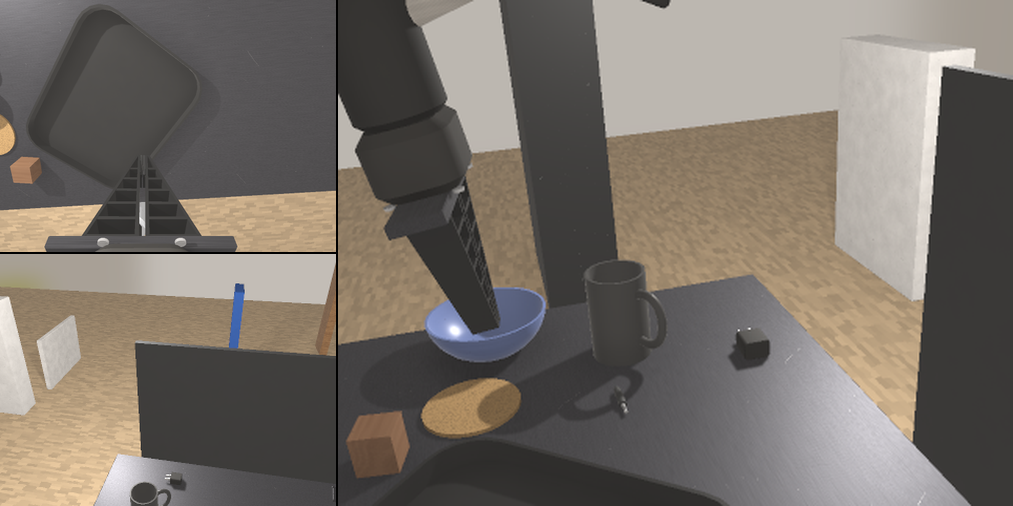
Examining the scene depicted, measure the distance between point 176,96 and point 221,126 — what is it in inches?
4.27

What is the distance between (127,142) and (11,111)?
0.23 m

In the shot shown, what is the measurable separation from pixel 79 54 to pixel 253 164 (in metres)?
0.40

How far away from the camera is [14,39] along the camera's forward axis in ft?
1.12

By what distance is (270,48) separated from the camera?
37.9cm

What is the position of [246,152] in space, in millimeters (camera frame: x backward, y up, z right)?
(-444, -56, 158)

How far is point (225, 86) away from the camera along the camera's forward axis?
0.40m

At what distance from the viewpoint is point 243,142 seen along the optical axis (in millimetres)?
435

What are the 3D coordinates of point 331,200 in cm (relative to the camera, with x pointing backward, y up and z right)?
(-146.5, -49.1, 106.8)

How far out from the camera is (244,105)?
1.344ft

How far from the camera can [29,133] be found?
0.37 meters

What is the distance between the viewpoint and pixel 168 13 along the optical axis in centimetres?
34.8

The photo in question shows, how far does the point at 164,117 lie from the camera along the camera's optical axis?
402 mm

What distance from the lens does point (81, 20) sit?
32.7 centimetres

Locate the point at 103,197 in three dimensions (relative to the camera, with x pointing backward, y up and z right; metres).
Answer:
(-0.457, -0.161, -0.146)

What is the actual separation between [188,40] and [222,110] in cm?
13.9
